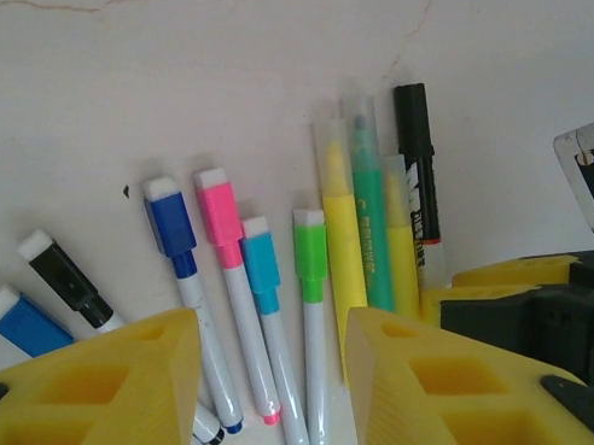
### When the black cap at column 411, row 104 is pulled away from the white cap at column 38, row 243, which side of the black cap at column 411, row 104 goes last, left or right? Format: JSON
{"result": "left"}

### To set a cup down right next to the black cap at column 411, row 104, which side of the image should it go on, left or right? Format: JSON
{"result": "right"}

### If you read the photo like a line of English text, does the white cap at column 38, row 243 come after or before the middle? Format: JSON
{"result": "before"}

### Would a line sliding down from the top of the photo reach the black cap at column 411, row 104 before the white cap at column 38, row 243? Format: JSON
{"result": "yes"}

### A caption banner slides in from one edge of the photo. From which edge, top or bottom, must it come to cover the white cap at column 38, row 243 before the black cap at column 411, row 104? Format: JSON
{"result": "bottom"}

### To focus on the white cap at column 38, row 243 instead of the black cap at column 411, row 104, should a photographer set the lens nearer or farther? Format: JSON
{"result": "nearer"}

